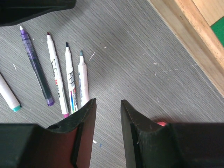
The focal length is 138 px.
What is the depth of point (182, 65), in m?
0.236
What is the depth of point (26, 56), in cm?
19.9
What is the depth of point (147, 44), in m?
0.218
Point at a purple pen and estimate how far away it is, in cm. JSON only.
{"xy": [35, 66], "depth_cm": 19.6}
